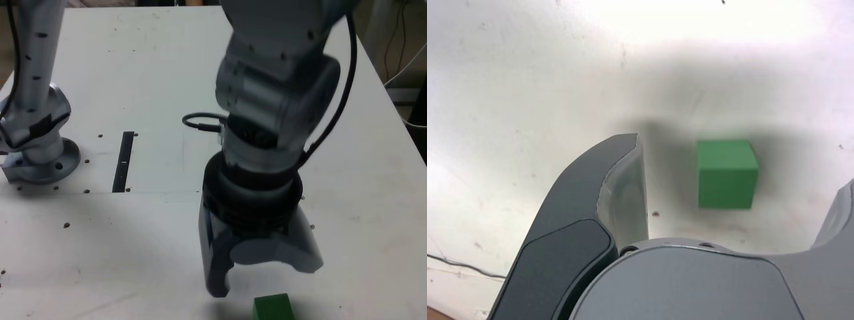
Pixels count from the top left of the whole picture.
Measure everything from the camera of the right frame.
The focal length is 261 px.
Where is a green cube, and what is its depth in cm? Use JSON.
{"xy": [727, 173], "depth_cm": 18.1}
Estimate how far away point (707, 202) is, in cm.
19.8
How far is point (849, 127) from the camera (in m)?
0.190
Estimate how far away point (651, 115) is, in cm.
20.5
